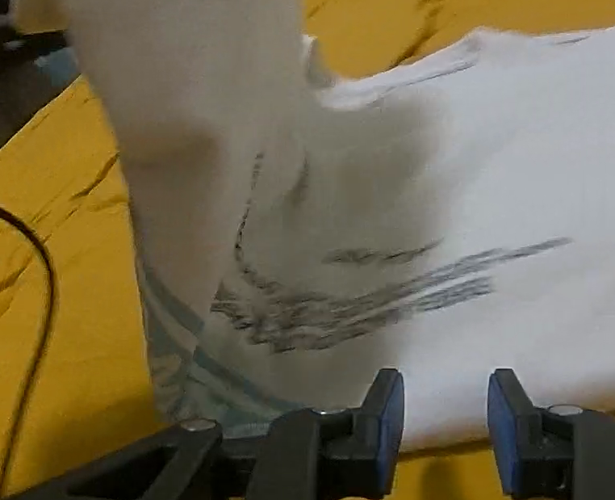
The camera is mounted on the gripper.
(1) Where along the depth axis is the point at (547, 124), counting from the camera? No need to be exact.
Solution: 25 centimeters, roughly.
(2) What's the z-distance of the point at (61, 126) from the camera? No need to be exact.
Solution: About 77 centimeters from the camera.
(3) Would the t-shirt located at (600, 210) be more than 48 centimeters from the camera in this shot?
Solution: no
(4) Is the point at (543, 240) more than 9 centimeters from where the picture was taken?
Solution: yes
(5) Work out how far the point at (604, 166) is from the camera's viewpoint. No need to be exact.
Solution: About 21 centimeters.
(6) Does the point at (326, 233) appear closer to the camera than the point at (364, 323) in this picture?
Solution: no
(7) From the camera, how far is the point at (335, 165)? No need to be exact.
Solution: 30 centimeters.
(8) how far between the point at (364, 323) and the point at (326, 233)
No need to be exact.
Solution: Close to 6 centimeters.
